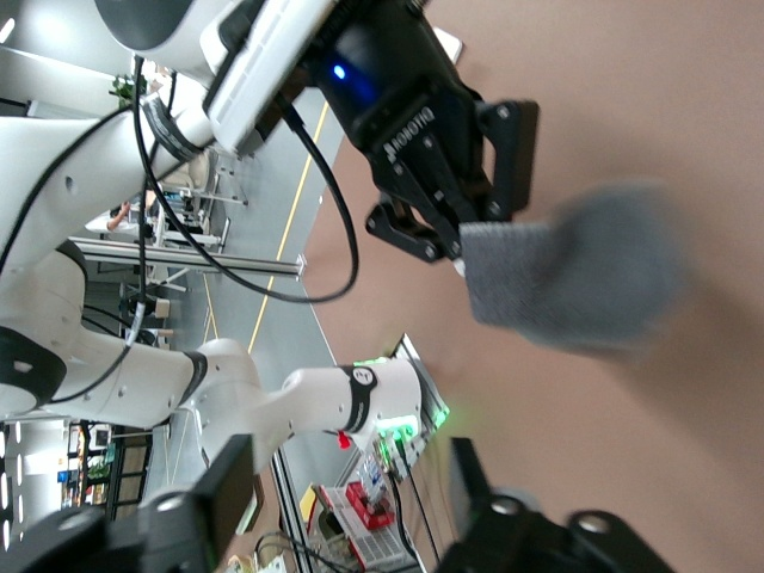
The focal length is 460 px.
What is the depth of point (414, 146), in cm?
31.3
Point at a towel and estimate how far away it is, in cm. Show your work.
Location: (578, 273)
Endpoints: (559, 213), (596, 353)
Apparent span = √((596 - 559)² + (353 - 213)²) = 145 px
Actual span ≈ 9.3 cm
Depth = focal length × actual span / apparent span = 460 × 9.3 / 145 = 29.5 cm
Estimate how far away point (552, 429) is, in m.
0.631
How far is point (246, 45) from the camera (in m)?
0.281
